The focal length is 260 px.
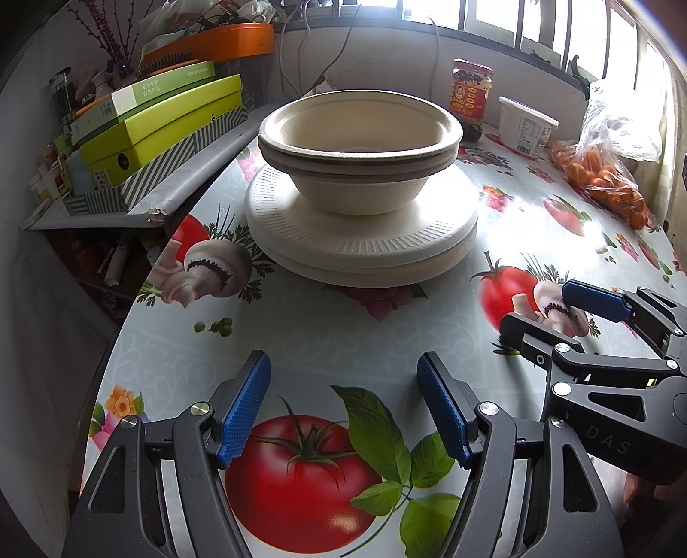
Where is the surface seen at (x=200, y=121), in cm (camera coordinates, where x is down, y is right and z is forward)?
(-25.8, -21.8, 30.4)

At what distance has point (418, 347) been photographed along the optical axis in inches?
5.15

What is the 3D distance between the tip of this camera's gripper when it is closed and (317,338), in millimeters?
16

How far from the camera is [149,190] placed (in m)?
0.253

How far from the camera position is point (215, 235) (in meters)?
0.181

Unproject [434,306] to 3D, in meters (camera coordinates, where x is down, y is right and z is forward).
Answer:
(0.011, 0.054, 0.146)

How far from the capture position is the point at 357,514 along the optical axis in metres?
0.081

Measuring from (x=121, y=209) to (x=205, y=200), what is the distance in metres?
0.168

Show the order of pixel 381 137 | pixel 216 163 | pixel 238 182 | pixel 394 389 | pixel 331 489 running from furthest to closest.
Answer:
pixel 216 163 > pixel 238 182 > pixel 381 137 > pixel 394 389 > pixel 331 489

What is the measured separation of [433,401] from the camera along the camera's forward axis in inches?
3.72

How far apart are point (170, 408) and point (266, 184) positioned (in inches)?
6.75

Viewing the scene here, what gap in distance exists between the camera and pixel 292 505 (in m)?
0.083

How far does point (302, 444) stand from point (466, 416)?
0.235 ft

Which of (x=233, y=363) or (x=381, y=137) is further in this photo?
(x=381, y=137)

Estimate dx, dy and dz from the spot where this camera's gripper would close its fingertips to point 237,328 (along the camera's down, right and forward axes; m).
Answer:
(-0.012, -0.058, 0.008)

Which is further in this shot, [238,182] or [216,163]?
[216,163]

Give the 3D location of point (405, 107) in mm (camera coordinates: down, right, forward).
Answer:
(-147, 52, 172)

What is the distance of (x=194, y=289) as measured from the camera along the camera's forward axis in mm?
154

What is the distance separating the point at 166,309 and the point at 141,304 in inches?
0.75

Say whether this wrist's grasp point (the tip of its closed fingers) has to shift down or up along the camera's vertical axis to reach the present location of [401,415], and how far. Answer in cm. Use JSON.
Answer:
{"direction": "down", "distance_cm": 2.4}

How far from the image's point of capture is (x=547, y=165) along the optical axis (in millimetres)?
336

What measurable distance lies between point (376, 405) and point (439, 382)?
36mm

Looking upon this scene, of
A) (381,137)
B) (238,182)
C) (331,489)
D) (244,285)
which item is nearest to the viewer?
(331,489)

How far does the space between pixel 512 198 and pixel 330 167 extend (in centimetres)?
22.2

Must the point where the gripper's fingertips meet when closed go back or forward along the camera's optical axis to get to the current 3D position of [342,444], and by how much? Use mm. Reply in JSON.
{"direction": "back", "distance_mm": 29}

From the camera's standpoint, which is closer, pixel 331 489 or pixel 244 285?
pixel 331 489

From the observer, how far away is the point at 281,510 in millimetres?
81
